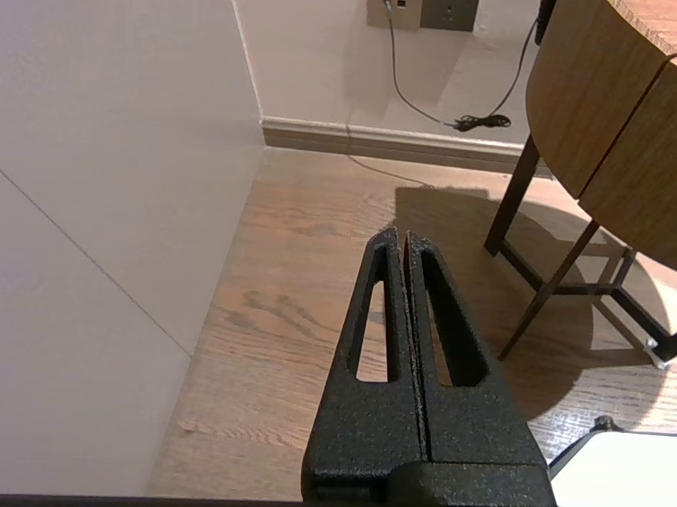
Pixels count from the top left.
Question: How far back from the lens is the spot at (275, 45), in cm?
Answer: around 94.7 centimetres

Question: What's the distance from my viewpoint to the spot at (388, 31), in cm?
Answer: around 87.7 centimetres

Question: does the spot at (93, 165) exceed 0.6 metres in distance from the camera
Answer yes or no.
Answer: no

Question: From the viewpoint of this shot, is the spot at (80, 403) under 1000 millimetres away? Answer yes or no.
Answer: yes

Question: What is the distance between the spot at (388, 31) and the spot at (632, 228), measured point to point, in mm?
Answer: around 655 millimetres

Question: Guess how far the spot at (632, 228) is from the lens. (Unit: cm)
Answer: around 38.8 centimetres

